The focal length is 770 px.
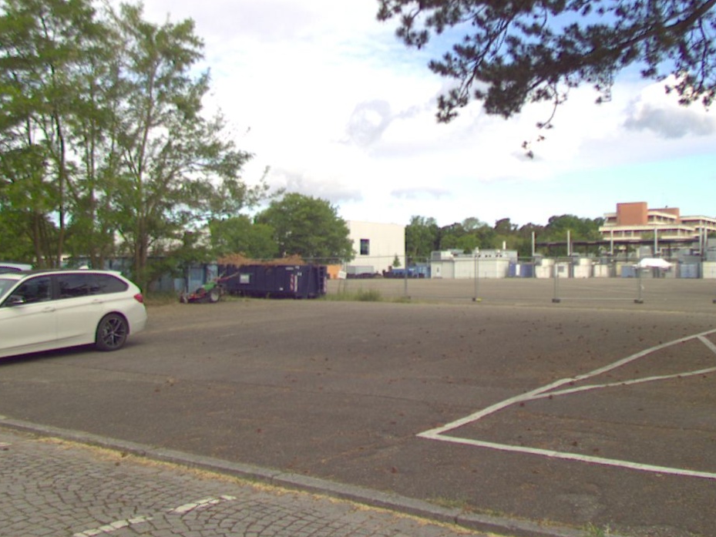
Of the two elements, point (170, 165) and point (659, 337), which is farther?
point (170, 165)

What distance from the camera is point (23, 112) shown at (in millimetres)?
19961

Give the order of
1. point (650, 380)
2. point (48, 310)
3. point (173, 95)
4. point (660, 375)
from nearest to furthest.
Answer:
point (650, 380) < point (660, 375) < point (48, 310) < point (173, 95)

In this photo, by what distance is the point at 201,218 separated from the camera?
85.7ft

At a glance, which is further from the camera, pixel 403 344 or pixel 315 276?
pixel 315 276

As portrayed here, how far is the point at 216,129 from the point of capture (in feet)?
87.3

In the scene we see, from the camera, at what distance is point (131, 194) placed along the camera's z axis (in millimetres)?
21967

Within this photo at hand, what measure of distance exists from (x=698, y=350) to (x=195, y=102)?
1719cm

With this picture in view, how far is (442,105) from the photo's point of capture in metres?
11.6

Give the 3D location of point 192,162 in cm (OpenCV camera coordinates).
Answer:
(-560, -347, 2565)

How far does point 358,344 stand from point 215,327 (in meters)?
5.04

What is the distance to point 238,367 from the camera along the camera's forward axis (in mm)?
11225

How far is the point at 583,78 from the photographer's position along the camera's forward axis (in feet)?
42.9

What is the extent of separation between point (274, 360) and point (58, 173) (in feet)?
46.1

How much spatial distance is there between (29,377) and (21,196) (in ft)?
31.7

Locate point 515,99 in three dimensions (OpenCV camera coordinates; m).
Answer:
(2.60, -2.72, 12.71)

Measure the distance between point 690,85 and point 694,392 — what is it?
8.38 meters

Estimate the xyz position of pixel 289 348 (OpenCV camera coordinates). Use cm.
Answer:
(-121, 135, 1341)

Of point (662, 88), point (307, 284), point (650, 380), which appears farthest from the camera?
point (307, 284)

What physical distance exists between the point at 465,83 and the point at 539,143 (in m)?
1.69

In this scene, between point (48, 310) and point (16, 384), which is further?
point (48, 310)

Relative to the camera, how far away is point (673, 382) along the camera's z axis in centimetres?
937

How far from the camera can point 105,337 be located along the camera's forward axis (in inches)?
522
